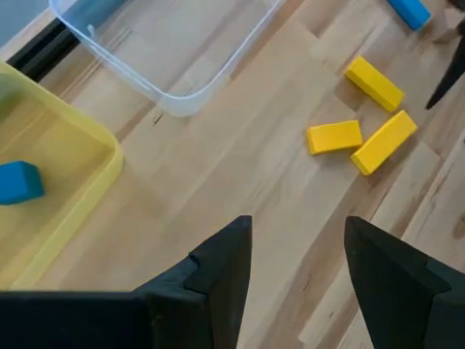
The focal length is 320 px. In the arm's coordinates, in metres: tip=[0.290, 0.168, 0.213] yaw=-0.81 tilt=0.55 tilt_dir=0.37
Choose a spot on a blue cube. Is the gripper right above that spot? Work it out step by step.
Blue cube: at (11, 181)
Spot straight below the gripper: (236, 229)
Offset right in the image ~ -0.190 m
Offset up in the image ~ 0.040 m
Image right, in the arm's axes = (cos(yaw), sin(yaw)) = (cos(-0.81), sin(-0.81)) = (0.689, -0.724)
Image up, in the arm's axes = (-sin(yaw), cos(yaw)) = (0.724, 0.689)
Move = offset right * image right + offset up * image up = -0.190 * (0.689, -0.724) + 0.040 * (0.724, 0.689) = (-0.102, 0.165) m
New position = tip + move = (0.290, 0.168) + (-0.102, 0.165) = (0.188, 0.333) m
Length of the move = sqrt((-0.102)**2 + 0.165**2) = 0.194 m
Lined up (within 0.02 m)? 0.194 >= 0.02, so no
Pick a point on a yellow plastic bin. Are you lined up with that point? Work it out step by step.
Yellow plastic bin: at (36, 233)
Spot straight below the gripper: (236, 229)
Offset right in the image ~ -0.182 m
Offset up in the image ~ -0.002 m
Image right, in the arm's axes = (cos(yaw), sin(yaw)) = (cos(-0.81), sin(-0.81)) = (0.689, -0.724)
Image up, in the arm's axes = (-sin(yaw), cos(yaw)) = (0.724, 0.689)
Move = offset right * image right + offset up * image up = -0.182 * (0.689, -0.724) + (-0.002) * (0.724, 0.689) = (-0.127, 0.130) m
New position = tip + move = (0.290, 0.168) + (-0.127, 0.130) = (0.163, 0.298) m
Length of the move = sqrt((-0.127)**2 + 0.130**2) = 0.182 m
Lined up (within 0.02 m)? 0.182 >= 0.02, so no
